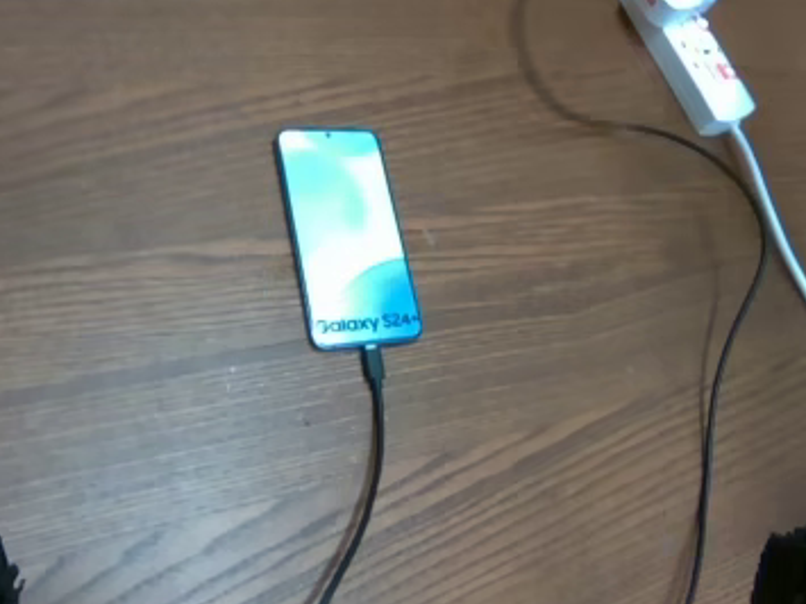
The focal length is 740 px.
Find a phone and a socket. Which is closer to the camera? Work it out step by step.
Phone: at (359, 298), depth ≈ 47.6 cm
Socket: at (702, 76), depth ≈ 65.2 cm
Depths: 47.6 < 65.2
Closer: phone
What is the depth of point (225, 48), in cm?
52.2
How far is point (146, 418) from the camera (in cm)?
41.1
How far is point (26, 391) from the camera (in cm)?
39.5
